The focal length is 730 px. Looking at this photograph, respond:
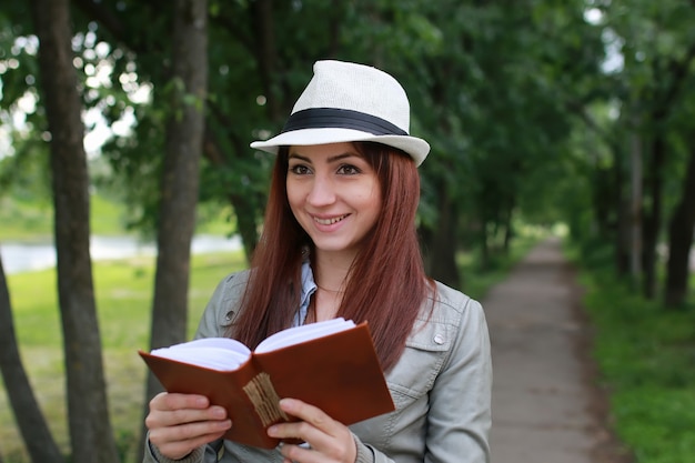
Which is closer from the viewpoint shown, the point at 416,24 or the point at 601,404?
the point at 416,24

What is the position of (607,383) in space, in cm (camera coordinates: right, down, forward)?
(291, 170, 810)

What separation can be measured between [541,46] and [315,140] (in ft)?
35.1

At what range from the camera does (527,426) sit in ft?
21.6

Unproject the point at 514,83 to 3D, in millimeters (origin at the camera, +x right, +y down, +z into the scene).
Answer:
(3027, -2675, 13148)

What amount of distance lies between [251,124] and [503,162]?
37.3ft

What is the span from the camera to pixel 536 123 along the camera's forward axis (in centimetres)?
1538

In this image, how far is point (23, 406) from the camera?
13.1ft

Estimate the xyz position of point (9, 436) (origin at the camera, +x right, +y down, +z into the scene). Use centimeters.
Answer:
(-324, 197, 696)

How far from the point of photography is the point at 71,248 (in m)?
3.74

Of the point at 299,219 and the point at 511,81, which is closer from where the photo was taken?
the point at 299,219

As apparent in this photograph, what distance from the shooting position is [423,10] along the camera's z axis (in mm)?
8812

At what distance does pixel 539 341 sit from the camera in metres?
11.2

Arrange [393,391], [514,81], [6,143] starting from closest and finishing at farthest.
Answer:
[393,391], [6,143], [514,81]

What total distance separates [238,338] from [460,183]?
9.38 m

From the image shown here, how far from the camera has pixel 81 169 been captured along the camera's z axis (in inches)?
146

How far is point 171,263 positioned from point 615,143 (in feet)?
53.8

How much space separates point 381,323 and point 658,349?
882 centimetres

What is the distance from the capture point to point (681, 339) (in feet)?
33.1

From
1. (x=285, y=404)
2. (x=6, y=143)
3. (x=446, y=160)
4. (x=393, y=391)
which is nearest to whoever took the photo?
(x=285, y=404)

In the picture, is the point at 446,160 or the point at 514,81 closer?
the point at 446,160

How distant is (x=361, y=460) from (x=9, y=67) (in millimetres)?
3545

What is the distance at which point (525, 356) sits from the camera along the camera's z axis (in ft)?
32.7
